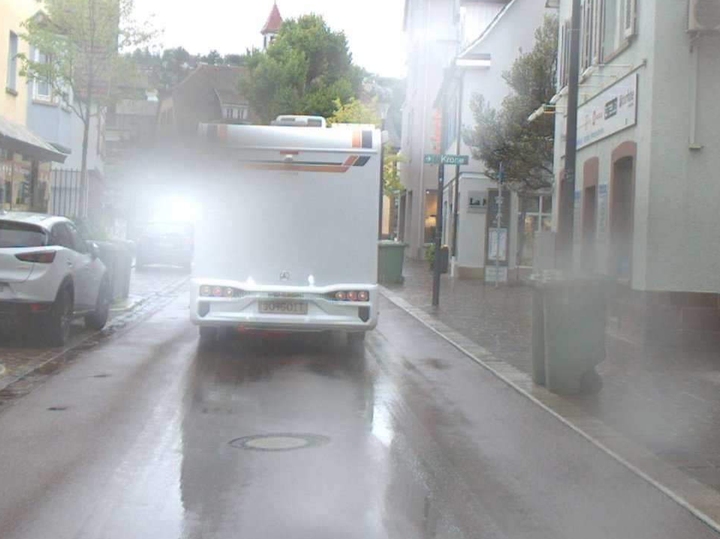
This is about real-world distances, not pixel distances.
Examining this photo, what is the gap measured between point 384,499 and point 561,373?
3407 mm

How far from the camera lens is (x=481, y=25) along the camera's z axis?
4076 centimetres

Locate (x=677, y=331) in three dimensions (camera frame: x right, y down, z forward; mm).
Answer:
(4285, 801, 16549)

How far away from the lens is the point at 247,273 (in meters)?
14.1

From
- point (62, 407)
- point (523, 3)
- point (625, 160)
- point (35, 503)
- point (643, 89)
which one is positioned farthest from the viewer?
point (523, 3)

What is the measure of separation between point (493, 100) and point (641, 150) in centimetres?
1982

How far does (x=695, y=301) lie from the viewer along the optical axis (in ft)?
54.2

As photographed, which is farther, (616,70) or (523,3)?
(523,3)

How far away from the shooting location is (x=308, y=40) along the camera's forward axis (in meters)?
54.4

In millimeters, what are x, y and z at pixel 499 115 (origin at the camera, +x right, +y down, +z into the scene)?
(3730, -3949, 32440)

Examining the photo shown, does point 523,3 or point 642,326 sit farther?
point 523,3

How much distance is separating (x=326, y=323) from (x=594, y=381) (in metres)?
3.73

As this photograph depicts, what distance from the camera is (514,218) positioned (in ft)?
121

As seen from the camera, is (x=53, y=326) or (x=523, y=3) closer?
(x=53, y=326)

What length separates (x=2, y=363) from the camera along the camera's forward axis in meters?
12.3

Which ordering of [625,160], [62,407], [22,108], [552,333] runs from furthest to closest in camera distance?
[22,108] → [625,160] → [552,333] → [62,407]

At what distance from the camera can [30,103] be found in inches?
1325

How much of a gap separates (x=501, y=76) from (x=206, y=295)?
2431 cm

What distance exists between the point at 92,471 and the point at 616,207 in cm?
1306

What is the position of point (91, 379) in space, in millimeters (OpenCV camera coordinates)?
(-2613, 1023, 11804)

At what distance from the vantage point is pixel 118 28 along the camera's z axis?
72.6ft

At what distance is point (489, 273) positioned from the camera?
112 feet

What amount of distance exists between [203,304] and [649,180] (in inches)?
260
